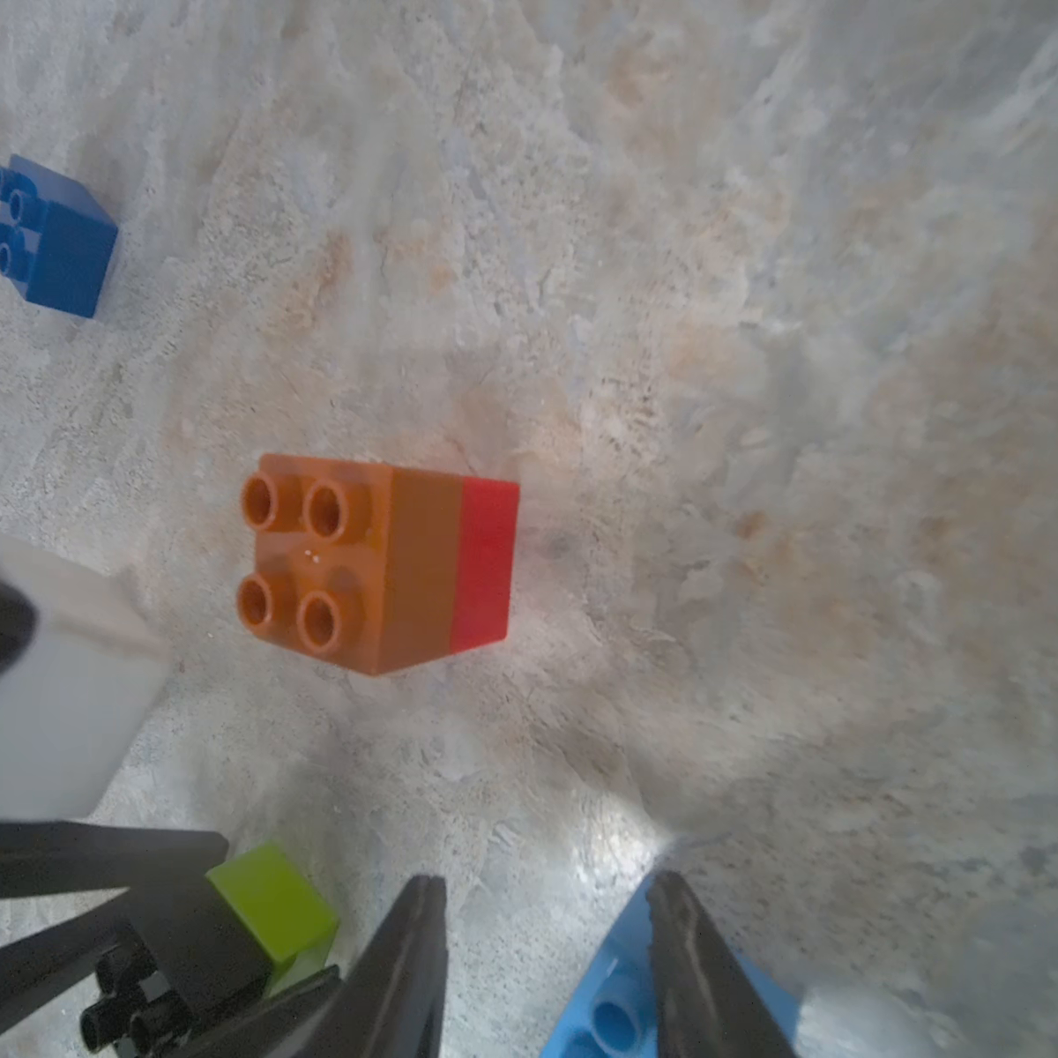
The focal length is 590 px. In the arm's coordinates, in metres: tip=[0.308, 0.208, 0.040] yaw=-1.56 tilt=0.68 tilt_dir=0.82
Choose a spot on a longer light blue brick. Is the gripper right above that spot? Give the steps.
Longer light blue brick: at (601, 997)
Spot straight below the gripper: (613, 828)
Gap right in the picture ≈ 0.008 m, after correcting for the viewing angle (in raw pixels, the point is left of the landing spot)
Gap up in the picture ≈ -0.017 m
Picture right, in the arm's axes = (cos(yaw), sin(yaw)) = (cos(-1.56), sin(-1.56)) = (0.011, -1.000)
Picture up, in the arm's axes = (-sin(yaw), cos(yaw)) = (1.000, 0.011)
Move = gap right × picture right + gap up × picture up = 0.008 × (0.011, -1.000) + (-0.017) × (1.000, 0.011) = (-0.017, -0.008) m
Goal = tip + move = (0.308, 0.208) + (-0.017, -0.008) = (0.291, 0.200) m
Distance to move = √((-0.017)² + (-0.008)²) = 0.019 m
Lined up (within 0.02 m)? 0.019 < 0.02, so yes
